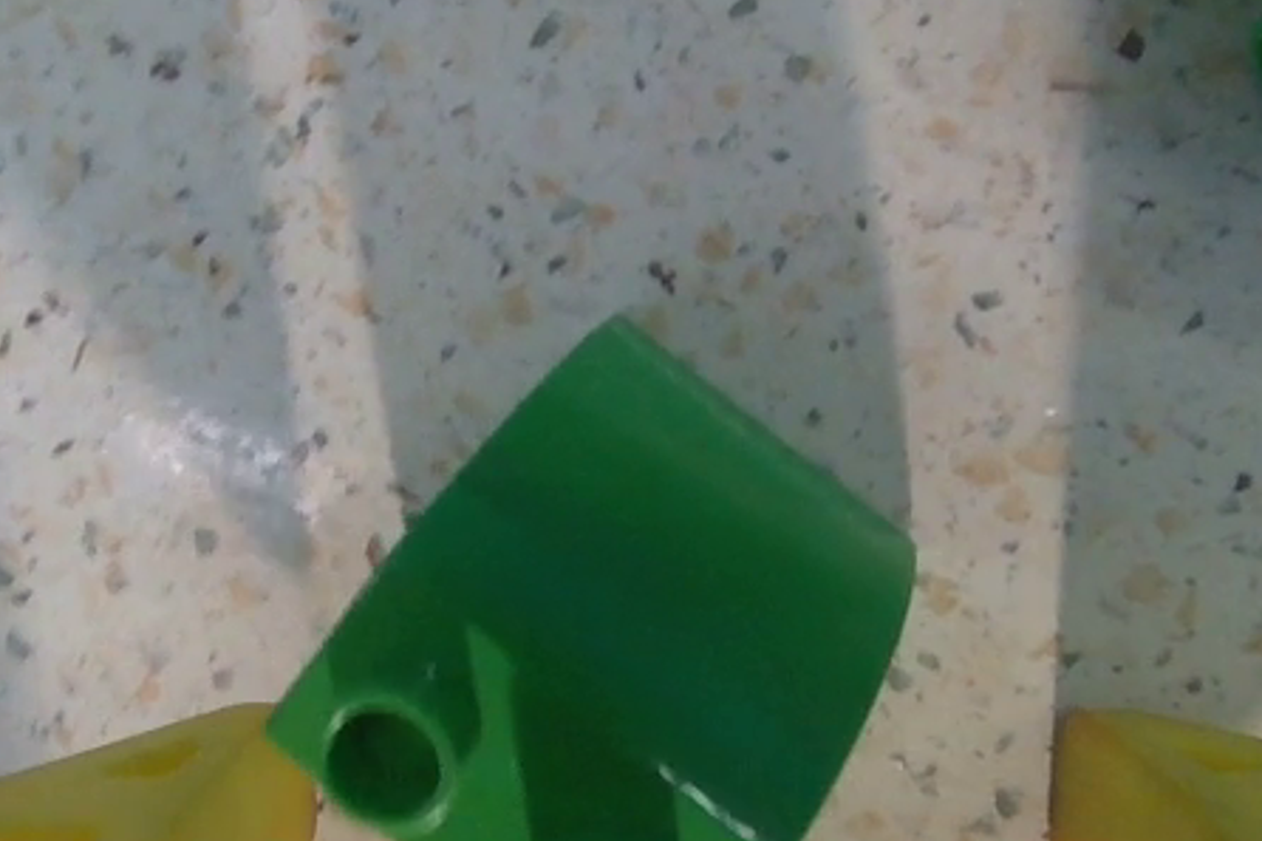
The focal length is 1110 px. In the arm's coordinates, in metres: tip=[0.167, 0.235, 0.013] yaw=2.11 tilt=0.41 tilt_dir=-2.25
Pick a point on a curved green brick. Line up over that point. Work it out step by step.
Curved green brick: pixel (623, 652)
Where the gripper would land: (682, 762)
Gap right in the picture ≈ 0.000 m
Gap up in the picture ≈ 0.017 m
Picture right, in the arm's axes = (cos(yaw), sin(yaw)) = (cos(2.11), sin(2.11)) = (-0.513, 0.858)
Picture up, in the arm's axes = (-sin(yaw), cos(yaw)) = (-0.858, -0.513)
Move = gap right × picture right + gap up × picture up = 0.000 × (-0.513, 0.858) + 0.017 × (-0.858, -0.513) = (-0.015, -0.009) m
Goal = tip + move = (0.167, 0.235) + (-0.015, -0.009) = (0.152, 0.226) m
Distance to move = √((-0.015)² + (-0.009)²) = 0.017 m
Already lined up (within 0.02 m)? 0.017 < 0.02, so yes
